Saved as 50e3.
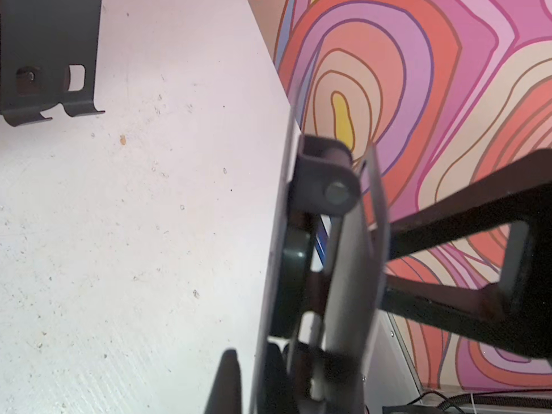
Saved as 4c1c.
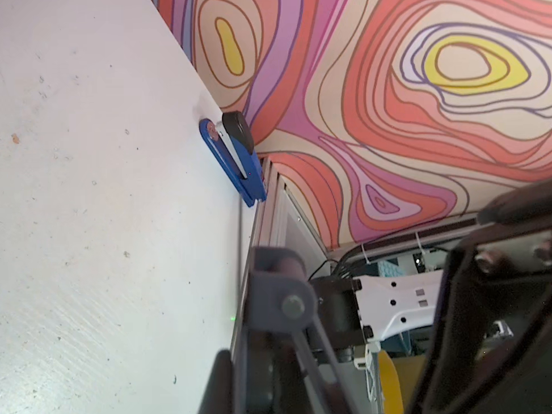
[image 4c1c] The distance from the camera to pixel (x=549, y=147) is 663 millimeters.
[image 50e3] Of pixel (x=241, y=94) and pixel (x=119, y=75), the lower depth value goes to pixel (x=119, y=75).
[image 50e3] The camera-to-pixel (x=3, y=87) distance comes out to 185 millimeters.
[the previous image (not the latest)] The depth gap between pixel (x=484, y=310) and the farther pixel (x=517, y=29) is 317 millimeters.
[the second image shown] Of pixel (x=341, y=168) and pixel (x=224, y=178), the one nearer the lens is pixel (x=224, y=178).
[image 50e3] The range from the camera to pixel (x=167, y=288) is 305 millimeters.
